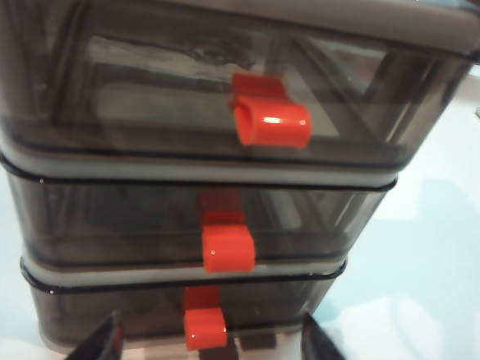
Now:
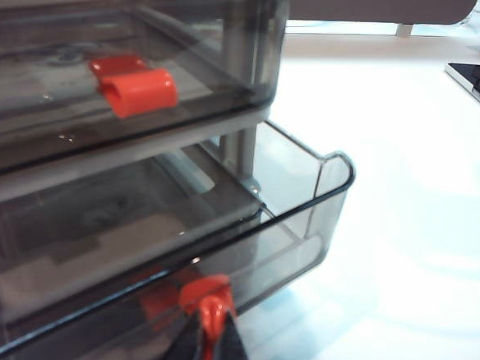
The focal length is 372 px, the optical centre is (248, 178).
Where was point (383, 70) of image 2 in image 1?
hidden
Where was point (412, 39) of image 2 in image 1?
hidden
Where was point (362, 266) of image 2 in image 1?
[437, 335]
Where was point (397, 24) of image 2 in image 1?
hidden
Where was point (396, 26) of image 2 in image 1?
hidden
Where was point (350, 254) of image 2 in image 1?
[424, 319]
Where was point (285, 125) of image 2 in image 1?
hidden
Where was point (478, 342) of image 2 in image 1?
out of view
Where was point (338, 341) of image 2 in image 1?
out of view
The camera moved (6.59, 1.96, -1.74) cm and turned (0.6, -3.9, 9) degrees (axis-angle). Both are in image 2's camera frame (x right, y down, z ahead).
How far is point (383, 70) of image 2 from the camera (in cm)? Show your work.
Same point in image 1: hidden, so can't triangulate
Depth: about 48.6 cm
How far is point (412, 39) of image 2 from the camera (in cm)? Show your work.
Same point in image 1: hidden, so can't triangulate
Depth: about 60.4 cm
